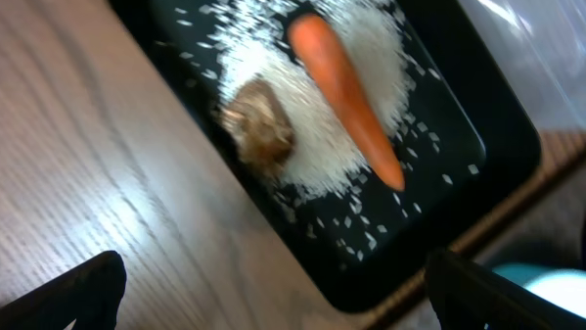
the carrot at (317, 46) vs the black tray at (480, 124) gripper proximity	carrot
